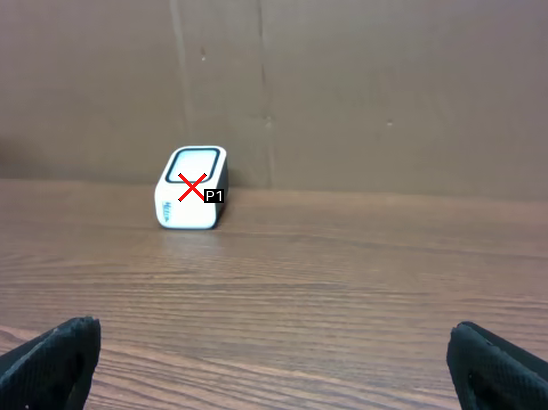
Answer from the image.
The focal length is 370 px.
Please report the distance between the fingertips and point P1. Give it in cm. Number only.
44.4
